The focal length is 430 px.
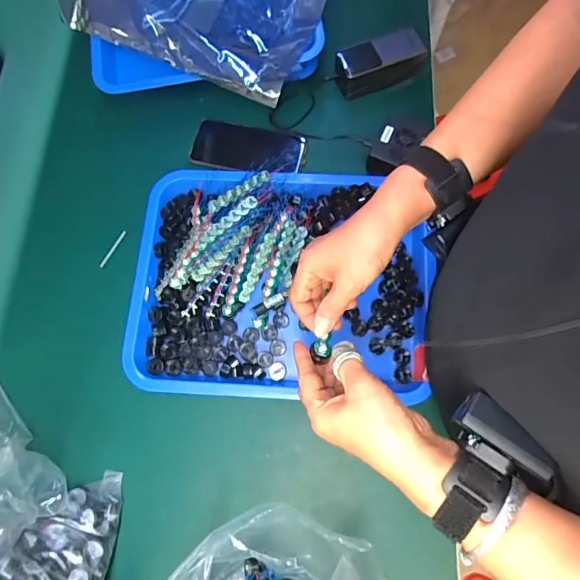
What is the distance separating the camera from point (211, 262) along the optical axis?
54.6cm

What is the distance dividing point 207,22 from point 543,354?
61.2cm

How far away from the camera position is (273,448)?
20.40 inches

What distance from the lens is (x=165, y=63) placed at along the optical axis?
595 mm

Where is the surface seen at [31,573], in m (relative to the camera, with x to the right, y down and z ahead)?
(-0.249, 0.273, 0.414)

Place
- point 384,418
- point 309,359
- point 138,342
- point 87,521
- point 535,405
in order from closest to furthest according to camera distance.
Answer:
point 535,405
point 384,418
point 309,359
point 87,521
point 138,342

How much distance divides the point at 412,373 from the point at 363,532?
7.55 inches

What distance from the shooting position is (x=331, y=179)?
58.6cm

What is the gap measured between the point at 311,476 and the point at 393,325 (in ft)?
0.694

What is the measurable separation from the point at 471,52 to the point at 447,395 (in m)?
1.585

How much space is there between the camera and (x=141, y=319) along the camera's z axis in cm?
55.4

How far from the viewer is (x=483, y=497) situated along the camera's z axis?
10.54 inches

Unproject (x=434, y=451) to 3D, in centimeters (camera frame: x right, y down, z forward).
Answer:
(10.0, 11.2, 29.3)

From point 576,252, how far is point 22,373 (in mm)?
642

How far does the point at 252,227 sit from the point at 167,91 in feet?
0.791

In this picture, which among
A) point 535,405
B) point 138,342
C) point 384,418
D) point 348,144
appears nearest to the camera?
point 535,405

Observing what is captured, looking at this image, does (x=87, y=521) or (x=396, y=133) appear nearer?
(x=87, y=521)

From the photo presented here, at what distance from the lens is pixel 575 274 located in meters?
0.206

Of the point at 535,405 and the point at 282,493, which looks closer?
the point at 535,405

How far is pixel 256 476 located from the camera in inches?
20.36

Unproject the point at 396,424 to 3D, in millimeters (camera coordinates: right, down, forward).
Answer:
(76, 96, 304)

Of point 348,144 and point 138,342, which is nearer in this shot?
point 138,342

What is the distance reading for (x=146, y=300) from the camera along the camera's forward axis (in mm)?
554
